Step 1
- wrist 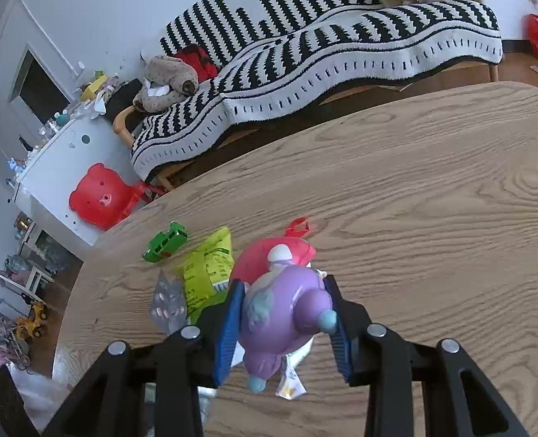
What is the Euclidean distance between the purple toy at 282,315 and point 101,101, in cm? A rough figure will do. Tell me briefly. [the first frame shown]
I get 175cm.

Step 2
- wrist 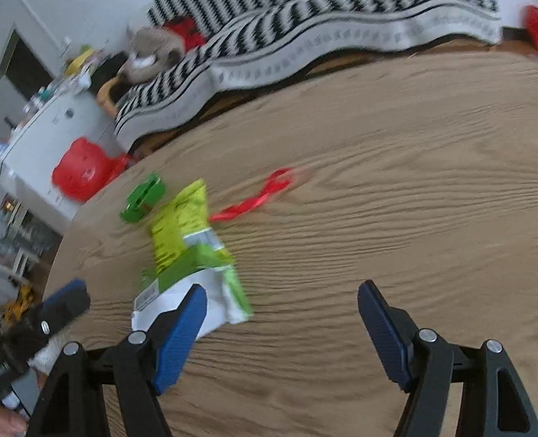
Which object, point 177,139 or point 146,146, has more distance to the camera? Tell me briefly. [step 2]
It would be point 146,146.

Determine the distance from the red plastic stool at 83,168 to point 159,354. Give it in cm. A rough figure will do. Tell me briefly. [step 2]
143cm or so.

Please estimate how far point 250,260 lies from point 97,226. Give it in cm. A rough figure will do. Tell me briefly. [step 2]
Close to 40cm.

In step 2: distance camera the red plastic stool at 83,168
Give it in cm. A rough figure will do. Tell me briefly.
About 106cm from the camera.

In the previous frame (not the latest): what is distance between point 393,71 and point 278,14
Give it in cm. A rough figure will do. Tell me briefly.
About 73cm, straight-line.

